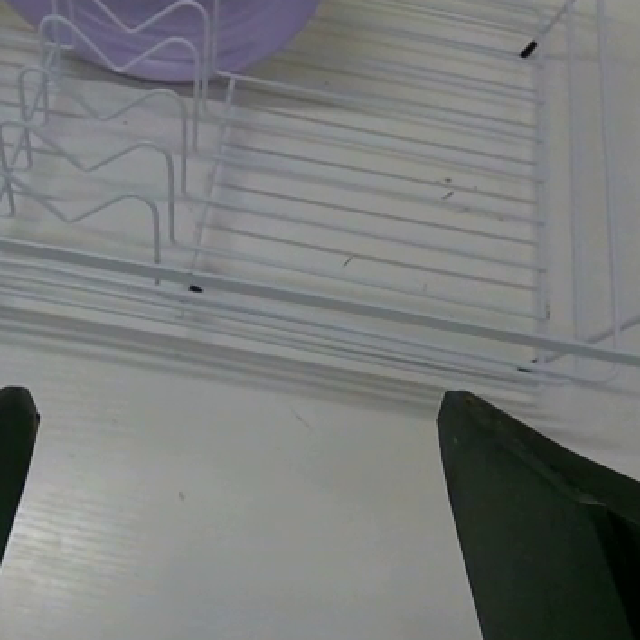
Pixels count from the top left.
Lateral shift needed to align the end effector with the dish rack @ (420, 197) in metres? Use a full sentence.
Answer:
The sideways correction needed to align the end effector with the dish rack @ (420, 197) is 0.100 metres right.
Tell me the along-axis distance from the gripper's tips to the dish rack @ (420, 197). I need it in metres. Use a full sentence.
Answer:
Depth-wise, along the approach, the dish rack @ (420, 197) lies in front of the fingers by 0.251 metres.
